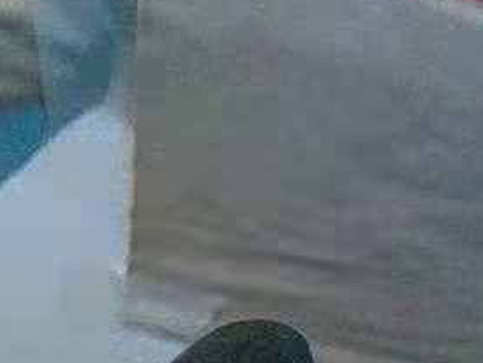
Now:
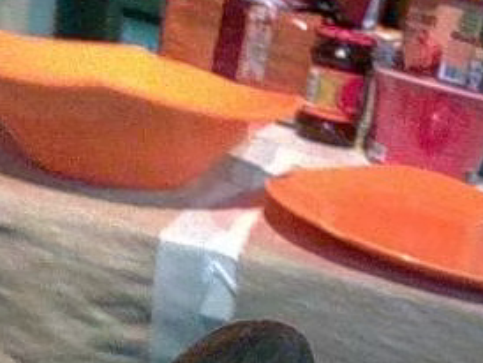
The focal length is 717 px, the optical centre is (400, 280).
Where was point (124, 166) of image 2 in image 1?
out of view
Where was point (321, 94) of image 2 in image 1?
out of view
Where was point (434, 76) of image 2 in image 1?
out of view
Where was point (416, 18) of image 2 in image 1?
out of view
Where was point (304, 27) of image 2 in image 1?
out of view
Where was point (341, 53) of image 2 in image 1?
out of view
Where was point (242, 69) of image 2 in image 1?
out of view
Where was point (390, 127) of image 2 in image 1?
out of view
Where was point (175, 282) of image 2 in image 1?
out of view
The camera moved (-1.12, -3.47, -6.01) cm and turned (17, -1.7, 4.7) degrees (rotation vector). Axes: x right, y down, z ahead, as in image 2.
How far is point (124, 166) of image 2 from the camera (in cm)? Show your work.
Match in image 1: out of view, so can't triangulate
Depth ≈ 36.0 cm
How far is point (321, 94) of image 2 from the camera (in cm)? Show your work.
Match in image 1: out of view, so can't triangulate
Depth ≈ 66.1 cm
